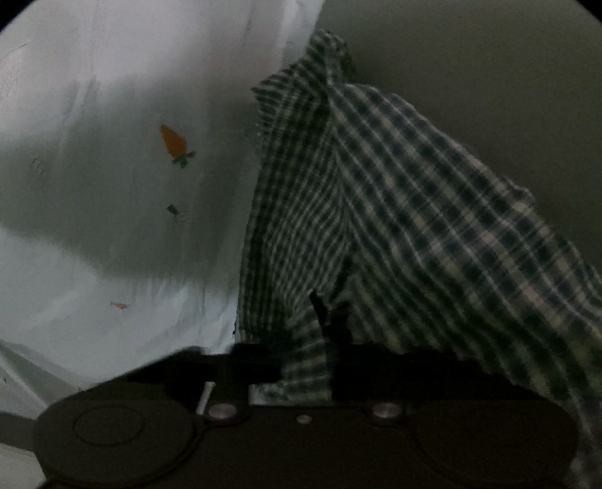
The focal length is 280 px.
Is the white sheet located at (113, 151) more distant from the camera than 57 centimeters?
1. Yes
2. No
2
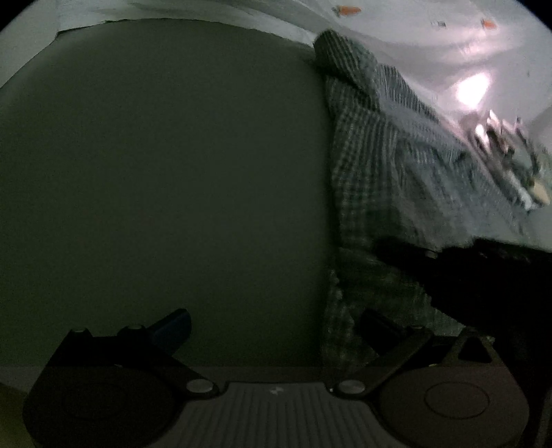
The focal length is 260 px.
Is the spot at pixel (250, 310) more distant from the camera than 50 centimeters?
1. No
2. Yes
1
